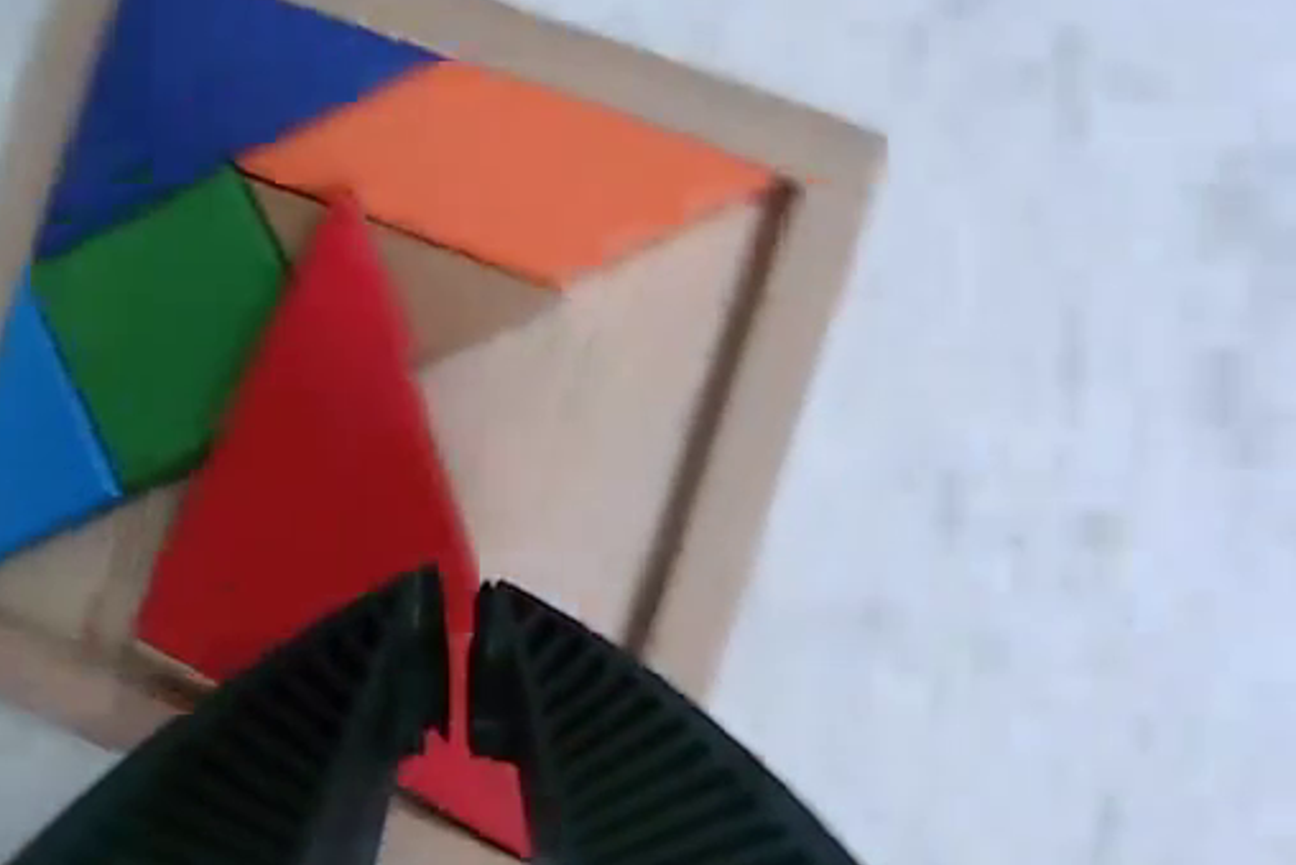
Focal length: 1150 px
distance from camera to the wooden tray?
~166 millimetres
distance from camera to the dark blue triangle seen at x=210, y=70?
~162 millimetres
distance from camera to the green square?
~163 millimetres
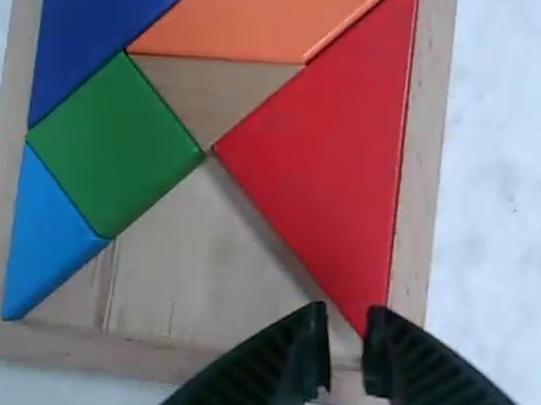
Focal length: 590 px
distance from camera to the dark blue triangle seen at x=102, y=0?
~158 millimetres
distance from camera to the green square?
~158 millimetres
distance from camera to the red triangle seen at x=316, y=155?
~157 millimetres
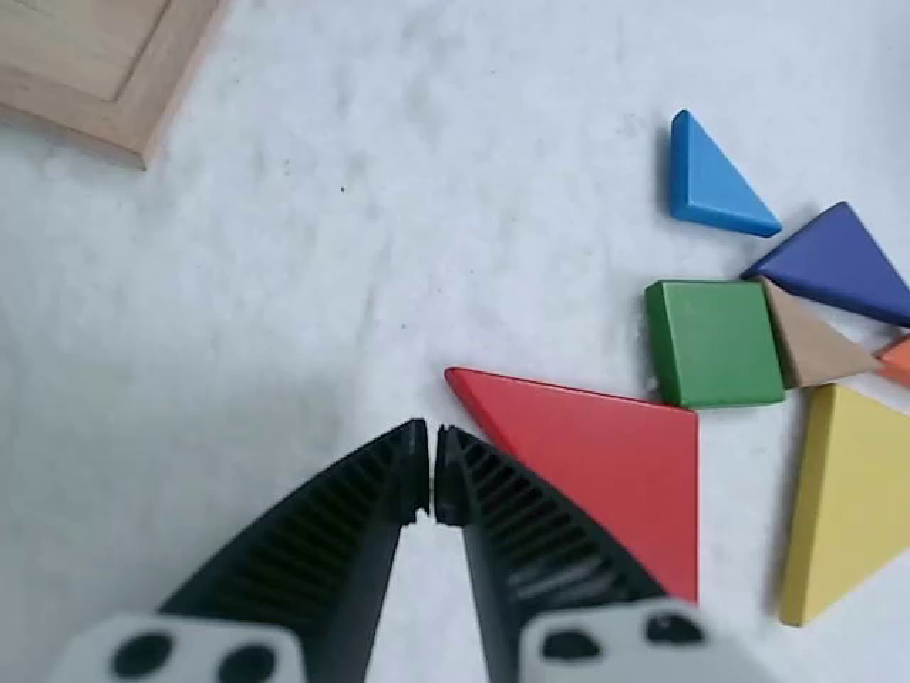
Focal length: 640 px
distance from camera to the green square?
~177 millimetres
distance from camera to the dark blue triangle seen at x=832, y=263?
~199 millimetres
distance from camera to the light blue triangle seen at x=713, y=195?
~194 millimetres
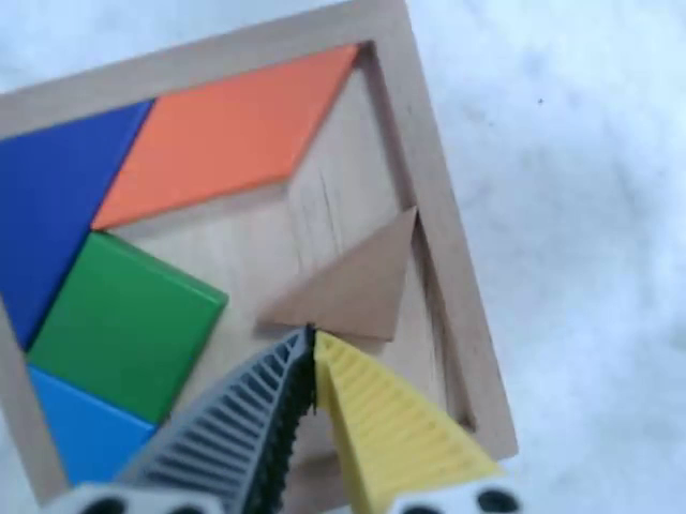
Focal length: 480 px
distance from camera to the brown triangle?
~129 millimetres
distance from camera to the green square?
~121 millimetres
